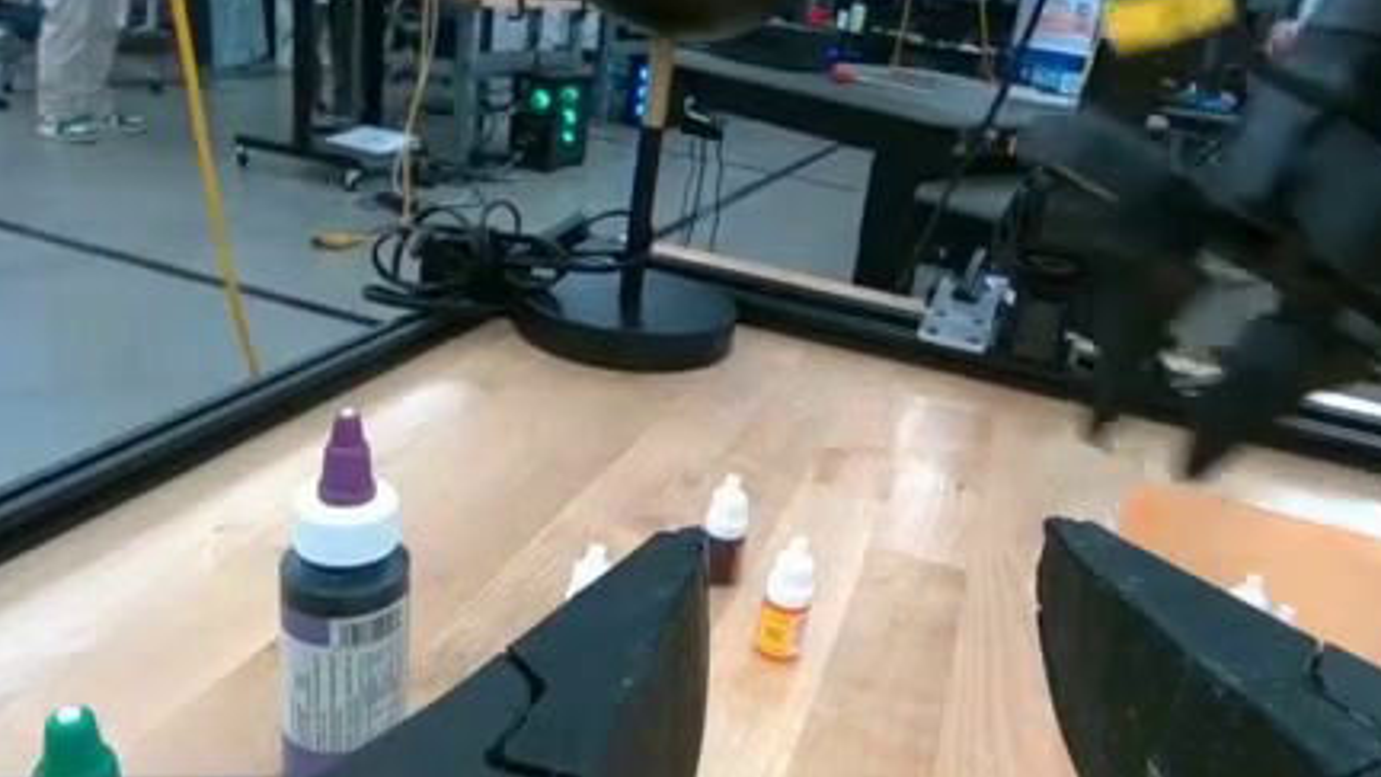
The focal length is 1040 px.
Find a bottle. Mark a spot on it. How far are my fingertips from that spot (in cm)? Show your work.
Where the fingertips would meet: at (866, 551), depth ≈ 11.0 cm
Bottle: at (346, 577), depth ≈ 27.7 cm
Ahead = object depth - fingertip depth = 27.7 - 11.0 = 16.7 cm
Right of the fingertips ≈ -12.4 cm
Down from the fingertips ≈ 3.6 cm
Total distance = √(ahead² + right² + down²) = √(16.7² + (-12.4)² + 3.6²) = 21.1 cm
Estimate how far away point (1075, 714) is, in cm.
9.4
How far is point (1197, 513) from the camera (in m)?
0.447
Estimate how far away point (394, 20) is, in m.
4.351
